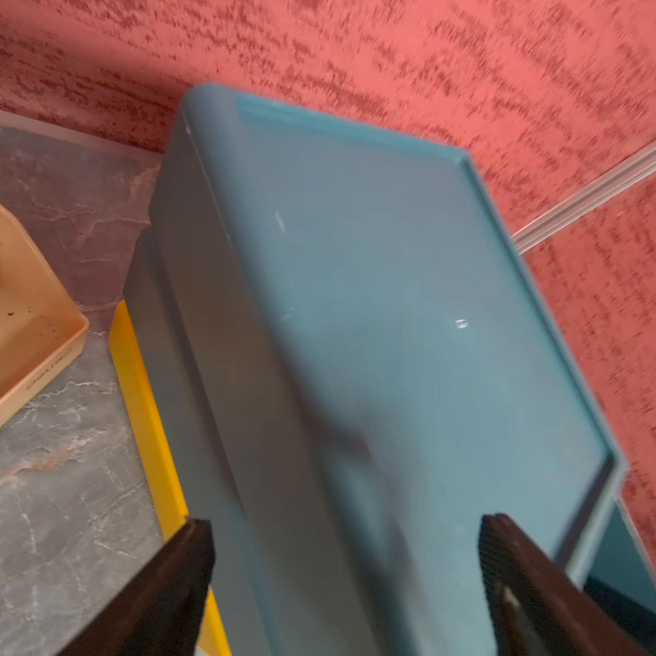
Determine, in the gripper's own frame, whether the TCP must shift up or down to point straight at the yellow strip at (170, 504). Down.
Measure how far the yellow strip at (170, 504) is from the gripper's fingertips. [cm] 16.4 cm.
